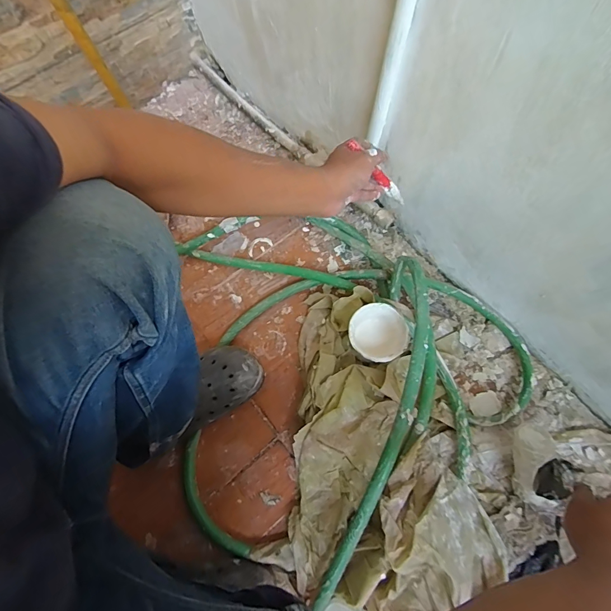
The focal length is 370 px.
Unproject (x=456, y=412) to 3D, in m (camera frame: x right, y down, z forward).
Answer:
(0.238, 0.167, 0.579)

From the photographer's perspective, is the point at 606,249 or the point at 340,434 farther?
the point at 340,434

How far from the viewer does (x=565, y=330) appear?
1.853 ft

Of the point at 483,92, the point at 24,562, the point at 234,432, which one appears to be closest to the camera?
the point at 24,562

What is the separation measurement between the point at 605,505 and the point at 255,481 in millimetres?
462

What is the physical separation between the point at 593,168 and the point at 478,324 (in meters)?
0.34

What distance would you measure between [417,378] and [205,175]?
0.37 meters

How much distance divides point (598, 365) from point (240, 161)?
58.9 cm

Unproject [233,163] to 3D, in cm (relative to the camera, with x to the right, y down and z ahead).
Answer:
(-7.3, -14.4, 37.1)

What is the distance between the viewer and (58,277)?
0.775ft

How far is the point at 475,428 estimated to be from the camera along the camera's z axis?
612 millimetres

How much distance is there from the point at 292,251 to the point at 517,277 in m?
0.41

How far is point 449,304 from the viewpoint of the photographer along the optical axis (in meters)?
0.71

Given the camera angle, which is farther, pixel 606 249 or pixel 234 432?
pixel 234 432

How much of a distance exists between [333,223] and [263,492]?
0.51 metres

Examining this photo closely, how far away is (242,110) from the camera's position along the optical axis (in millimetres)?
881

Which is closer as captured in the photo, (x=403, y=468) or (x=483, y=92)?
(x=483, y=92)

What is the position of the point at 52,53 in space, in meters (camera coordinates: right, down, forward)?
(-0.504, -0.501, 0.734)

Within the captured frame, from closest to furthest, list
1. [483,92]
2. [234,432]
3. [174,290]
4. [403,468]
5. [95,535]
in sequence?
[174,290]
[95,535]
[483,92]
[403,468]
[234,432]

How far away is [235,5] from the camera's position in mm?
729

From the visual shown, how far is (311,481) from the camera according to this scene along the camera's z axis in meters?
0.58

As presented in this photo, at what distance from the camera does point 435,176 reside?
0.57 m

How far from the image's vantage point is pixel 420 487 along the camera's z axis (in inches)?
21.13
